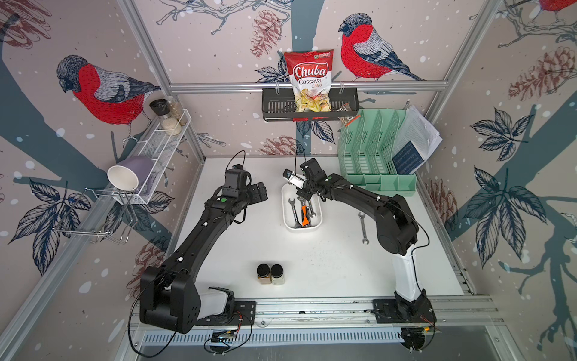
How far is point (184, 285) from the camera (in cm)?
39.7
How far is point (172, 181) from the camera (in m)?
1.009
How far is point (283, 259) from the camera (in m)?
0.870
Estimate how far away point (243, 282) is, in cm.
82.2
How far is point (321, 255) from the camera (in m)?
0.878
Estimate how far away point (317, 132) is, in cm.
119.1
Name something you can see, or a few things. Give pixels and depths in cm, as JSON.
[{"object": "brown spice jar black lid", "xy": [263, 270], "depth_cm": 75.0}, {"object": "spice jar on shelf", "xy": [171, 126], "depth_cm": 84.5}, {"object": "aluminium rail crossbar", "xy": [406, 86], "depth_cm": 95.4}, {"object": "red Chuba chips bag", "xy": [312, 88], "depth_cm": 85.8}, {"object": "black wire hanging basket", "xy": [278, 104], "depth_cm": 96.4}, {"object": "white paper documents", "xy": [415, 127], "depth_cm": 100.3}]
